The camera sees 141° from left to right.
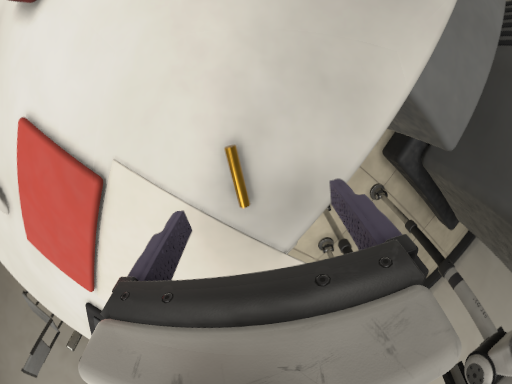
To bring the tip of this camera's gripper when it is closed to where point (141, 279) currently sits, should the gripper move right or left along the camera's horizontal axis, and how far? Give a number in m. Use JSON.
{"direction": "left", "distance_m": 0.059}

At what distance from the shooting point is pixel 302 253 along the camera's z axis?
1208mm

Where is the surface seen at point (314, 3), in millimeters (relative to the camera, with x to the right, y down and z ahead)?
(57, -182, 137)

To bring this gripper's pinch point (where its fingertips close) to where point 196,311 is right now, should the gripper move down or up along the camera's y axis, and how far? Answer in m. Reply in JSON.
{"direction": "down", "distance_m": 0.024}

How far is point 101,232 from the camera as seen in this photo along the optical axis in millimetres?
249

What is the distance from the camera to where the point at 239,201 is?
0.706 ft

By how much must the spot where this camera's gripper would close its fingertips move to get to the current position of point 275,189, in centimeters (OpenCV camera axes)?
(2.0, -1.4, 6.8)

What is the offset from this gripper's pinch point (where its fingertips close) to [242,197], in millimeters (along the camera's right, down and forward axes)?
(-14, -6, 59)

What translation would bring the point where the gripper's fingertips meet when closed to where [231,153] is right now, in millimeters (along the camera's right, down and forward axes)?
(-24, -48, 40)

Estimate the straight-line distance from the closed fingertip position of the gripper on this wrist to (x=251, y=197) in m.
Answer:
0.073

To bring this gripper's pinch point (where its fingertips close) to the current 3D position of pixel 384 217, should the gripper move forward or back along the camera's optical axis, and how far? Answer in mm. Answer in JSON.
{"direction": "back", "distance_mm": 63}

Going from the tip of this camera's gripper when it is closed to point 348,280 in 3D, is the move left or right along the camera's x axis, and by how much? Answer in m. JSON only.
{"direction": "right", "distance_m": 0.026}

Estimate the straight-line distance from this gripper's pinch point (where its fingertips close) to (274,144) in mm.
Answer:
77

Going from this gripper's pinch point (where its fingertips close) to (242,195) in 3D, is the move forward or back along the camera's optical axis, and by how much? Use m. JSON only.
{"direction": "forward", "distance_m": 0.058}

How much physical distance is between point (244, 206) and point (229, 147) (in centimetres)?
6.3

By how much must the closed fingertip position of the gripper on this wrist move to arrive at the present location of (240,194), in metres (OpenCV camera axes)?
(-0.016, -0.009, 0.058)

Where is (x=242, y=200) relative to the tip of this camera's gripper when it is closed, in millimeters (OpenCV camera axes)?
(-14, -3, 61)

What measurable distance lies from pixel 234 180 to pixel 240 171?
0.011m

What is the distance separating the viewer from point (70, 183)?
0.655ft
